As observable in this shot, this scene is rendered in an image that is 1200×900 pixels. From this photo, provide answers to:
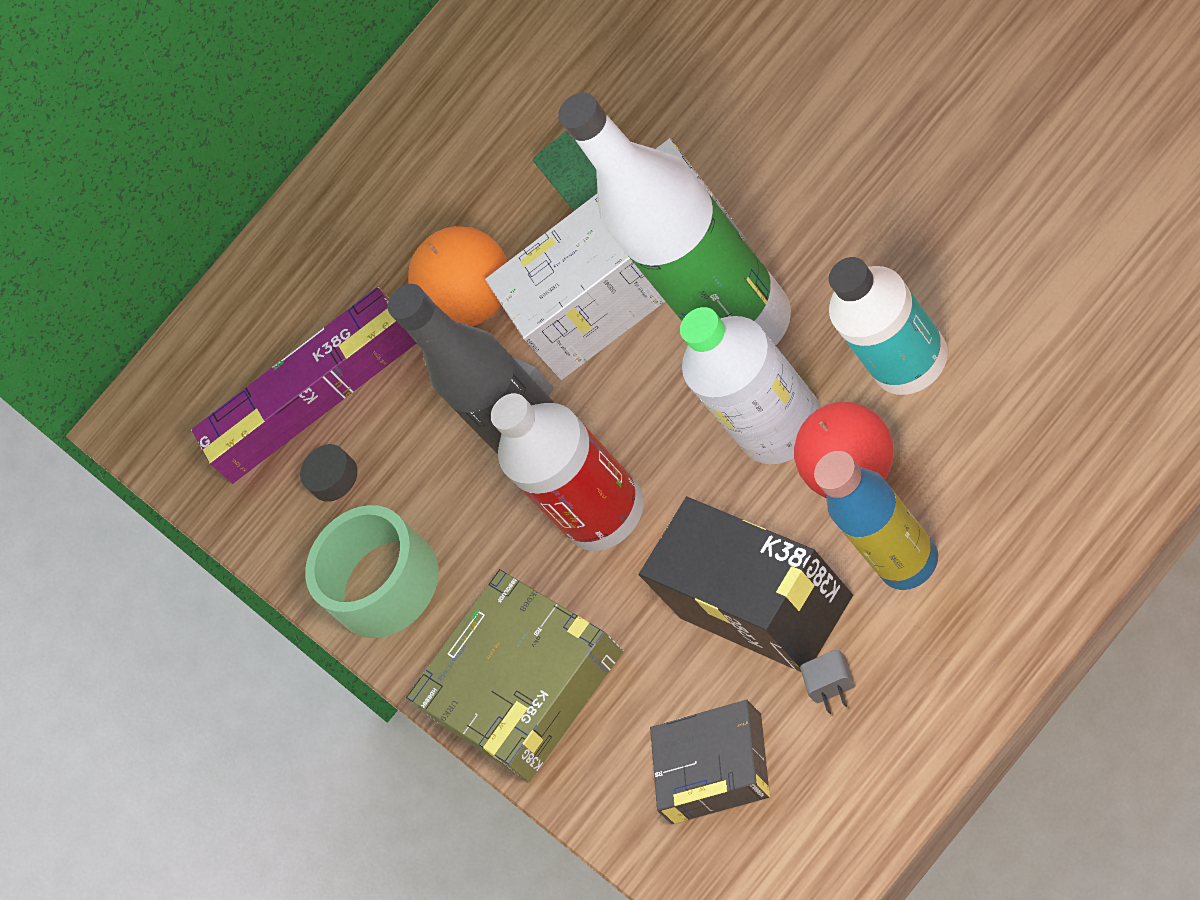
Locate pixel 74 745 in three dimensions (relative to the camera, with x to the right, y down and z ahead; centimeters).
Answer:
(-55.7, 31.3, 350.6)

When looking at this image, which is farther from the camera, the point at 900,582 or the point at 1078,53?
the point at 1078,53

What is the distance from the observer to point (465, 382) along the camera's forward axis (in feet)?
8.114

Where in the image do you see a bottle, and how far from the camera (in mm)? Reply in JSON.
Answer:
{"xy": [566, 472], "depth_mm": 2445}

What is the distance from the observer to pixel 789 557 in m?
2.358

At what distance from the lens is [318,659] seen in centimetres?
322.6

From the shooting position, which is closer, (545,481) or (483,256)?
(545,481)

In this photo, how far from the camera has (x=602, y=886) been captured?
3133mm

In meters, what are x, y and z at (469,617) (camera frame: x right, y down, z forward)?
(-0.099, 0.127, 2.512)

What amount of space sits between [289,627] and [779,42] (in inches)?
32.46

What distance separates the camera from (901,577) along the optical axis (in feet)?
7.801

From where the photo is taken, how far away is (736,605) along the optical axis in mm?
2358

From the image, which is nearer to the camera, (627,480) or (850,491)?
(850,491)

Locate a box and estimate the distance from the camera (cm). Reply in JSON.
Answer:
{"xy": [302, 387], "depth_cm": 269.6}

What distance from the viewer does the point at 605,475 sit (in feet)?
8.141

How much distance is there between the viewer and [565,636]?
2.464m

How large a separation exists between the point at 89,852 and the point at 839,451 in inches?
54.67

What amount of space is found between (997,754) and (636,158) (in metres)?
0.498

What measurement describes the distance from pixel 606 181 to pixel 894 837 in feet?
1.683
